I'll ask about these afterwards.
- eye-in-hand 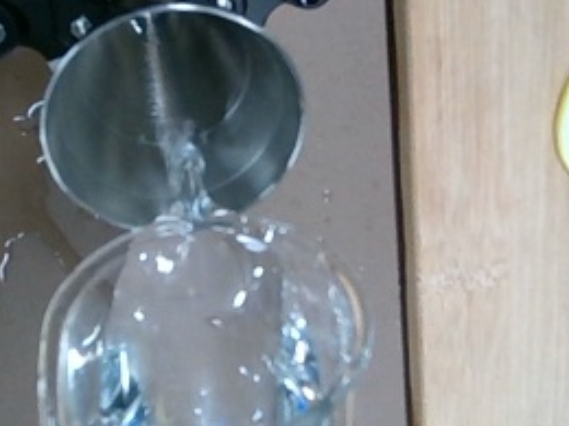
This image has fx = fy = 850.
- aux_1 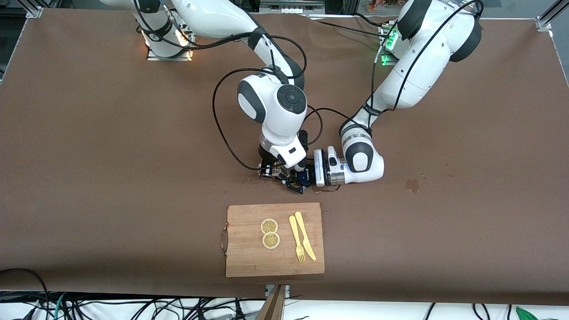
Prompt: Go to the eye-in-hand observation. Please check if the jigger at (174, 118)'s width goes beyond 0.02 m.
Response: Yep

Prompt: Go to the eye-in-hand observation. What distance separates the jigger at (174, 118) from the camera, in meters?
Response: Approx. 0.155 m

